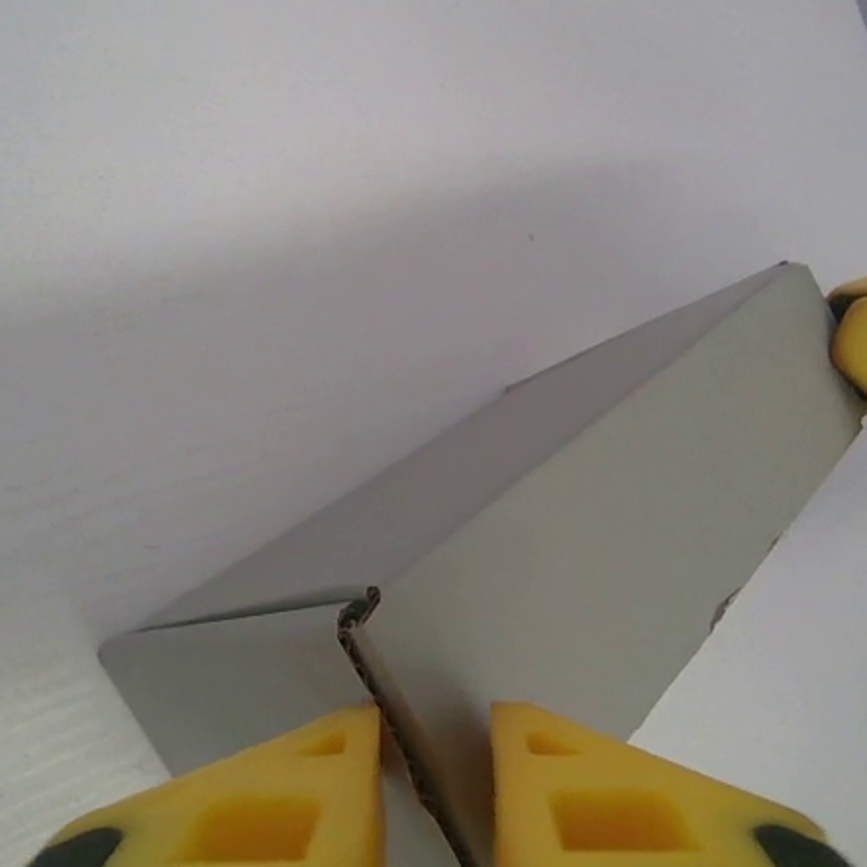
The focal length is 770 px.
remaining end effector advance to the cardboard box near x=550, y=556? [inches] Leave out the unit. 0.9
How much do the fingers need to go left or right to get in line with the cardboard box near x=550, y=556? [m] right by 0.018
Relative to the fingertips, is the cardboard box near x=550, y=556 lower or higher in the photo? higher
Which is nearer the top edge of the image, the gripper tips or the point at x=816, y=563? the point at x=816, y=563
